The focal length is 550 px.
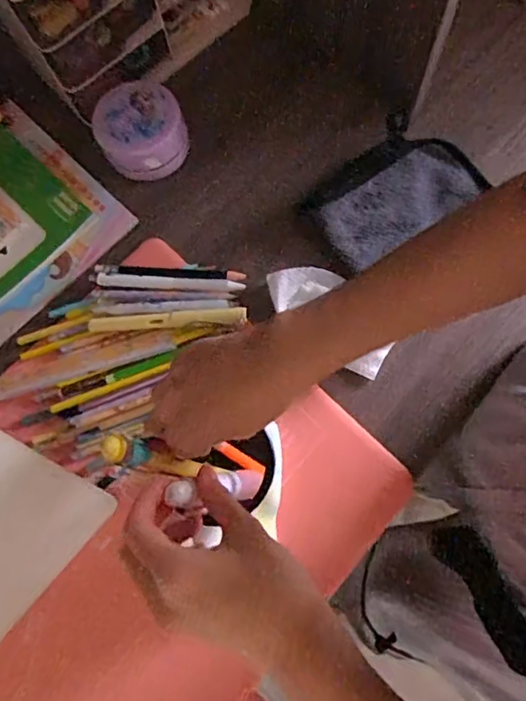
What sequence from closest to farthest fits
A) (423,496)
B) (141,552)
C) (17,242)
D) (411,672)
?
(141,552), (411,672), (423,496), (17,242)

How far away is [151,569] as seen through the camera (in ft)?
0.975

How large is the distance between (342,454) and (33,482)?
23.9 cm

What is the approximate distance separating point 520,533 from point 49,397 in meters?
0.373

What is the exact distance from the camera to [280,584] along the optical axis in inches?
12.08

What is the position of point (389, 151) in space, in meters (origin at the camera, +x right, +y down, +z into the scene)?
(0.120, -0.190, 0.504)

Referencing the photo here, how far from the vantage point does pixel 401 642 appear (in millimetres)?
418

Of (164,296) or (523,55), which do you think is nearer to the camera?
(164,296)

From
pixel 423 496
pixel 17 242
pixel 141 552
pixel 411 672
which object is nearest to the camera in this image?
pixel 141 552

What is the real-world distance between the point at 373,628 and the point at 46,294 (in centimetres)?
38.4

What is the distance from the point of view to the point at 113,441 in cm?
33.0

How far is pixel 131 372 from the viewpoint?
48.4 centimetres

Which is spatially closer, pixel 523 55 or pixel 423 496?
pixel 423 496

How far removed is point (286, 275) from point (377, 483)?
0.616 ft

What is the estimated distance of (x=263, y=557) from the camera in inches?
12.29

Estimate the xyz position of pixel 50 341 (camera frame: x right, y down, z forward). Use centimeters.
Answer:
(-19.0, -1.1, 50.2)

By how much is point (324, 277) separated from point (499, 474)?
208 millimetres

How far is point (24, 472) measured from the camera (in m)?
0.416

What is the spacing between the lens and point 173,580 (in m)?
0.298

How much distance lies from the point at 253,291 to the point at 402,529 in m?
0.225

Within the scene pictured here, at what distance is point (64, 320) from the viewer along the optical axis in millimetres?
507

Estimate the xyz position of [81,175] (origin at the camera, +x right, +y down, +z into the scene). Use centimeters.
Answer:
(-18.4, -17.7, 53.9)

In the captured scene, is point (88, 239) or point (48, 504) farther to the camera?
point (88, 239)
